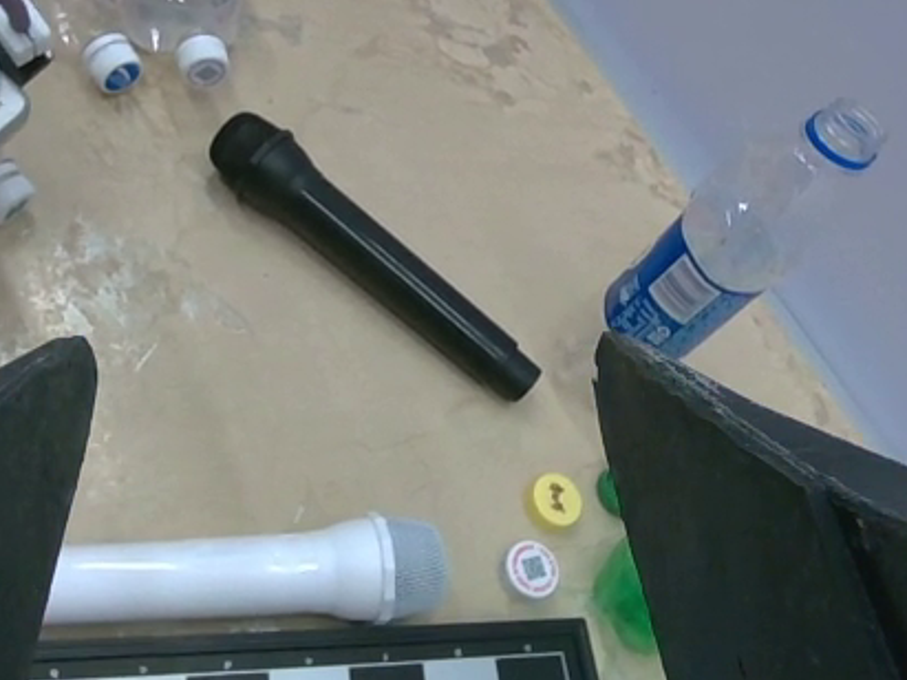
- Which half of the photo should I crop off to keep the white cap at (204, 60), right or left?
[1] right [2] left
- 1
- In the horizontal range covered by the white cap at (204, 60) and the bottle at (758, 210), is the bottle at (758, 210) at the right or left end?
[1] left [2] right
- 2
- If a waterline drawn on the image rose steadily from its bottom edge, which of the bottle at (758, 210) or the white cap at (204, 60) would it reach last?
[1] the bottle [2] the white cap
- 2
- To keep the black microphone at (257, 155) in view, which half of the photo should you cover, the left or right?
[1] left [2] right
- 2
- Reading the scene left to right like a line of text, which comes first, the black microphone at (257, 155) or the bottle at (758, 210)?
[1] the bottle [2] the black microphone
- 2
